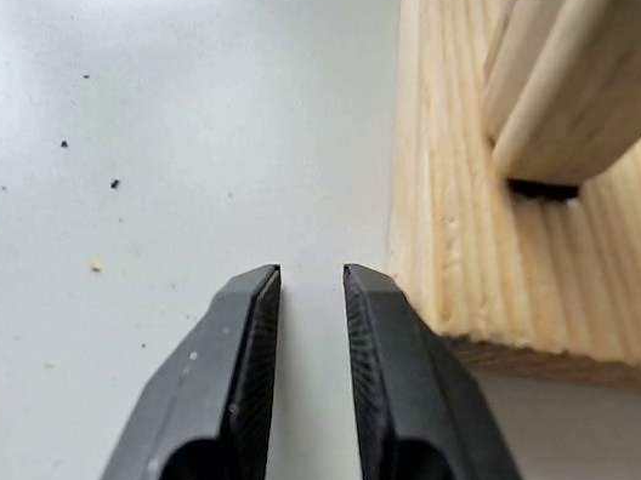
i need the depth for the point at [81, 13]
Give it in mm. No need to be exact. Maybe 157 millimetres.
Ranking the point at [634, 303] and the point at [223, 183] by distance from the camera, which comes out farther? The farther one is the point at [223, 183].
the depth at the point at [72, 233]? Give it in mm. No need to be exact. About 113 millimetres from the camera.
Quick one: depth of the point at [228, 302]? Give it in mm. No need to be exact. Looks like 77 millimetres.
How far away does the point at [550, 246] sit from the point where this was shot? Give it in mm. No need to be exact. Roughly 84 millimetres from the viewpoint.
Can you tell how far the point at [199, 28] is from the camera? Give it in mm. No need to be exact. It's roughly 154 millimetres from the lens.
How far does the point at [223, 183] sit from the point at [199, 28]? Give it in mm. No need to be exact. Around 76 millimetres, point to point.
